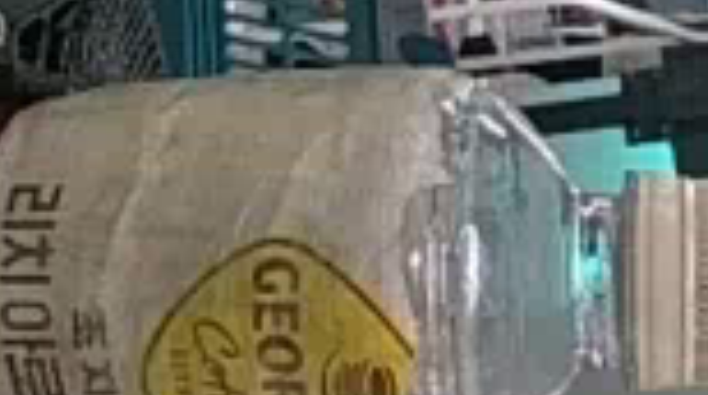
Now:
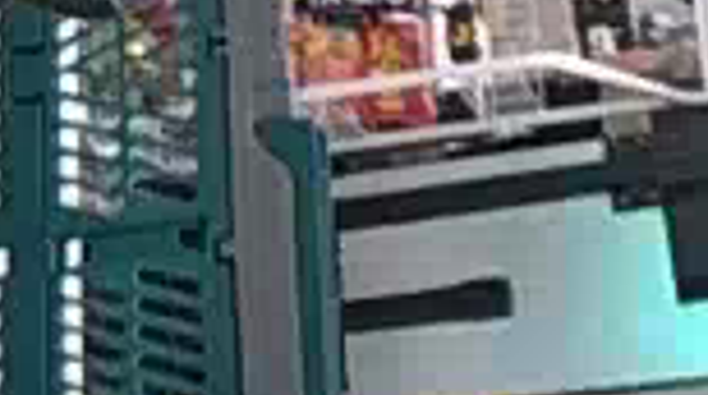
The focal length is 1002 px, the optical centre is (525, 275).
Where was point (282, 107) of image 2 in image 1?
[420, 28]
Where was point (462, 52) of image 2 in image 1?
out of view
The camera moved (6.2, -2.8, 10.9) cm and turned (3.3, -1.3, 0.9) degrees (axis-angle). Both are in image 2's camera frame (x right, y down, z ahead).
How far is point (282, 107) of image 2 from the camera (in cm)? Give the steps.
Same point in image 1: (420, 28)
Lens distortion: small
Without the rotation = (420, 28) rotated by (-3.3, 1.3, -0.9) degrees = (441, 90)
Shift in x = 441 - 282 = 159 px
Pixels from centre = 441 - 525 = -84 px
Depth = (focal length * move right - pixels from centre * move ahead) / shift = (1002 * 6.2 - (-84) * 10.9) / 159 = (6212.4 - (-915.6)) / 159 = 7128 / 159 = 44.8 cm
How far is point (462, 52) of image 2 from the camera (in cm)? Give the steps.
Same point in image 1: out of view, so can't triangulate
Depth by eye ~ 136.7 cm
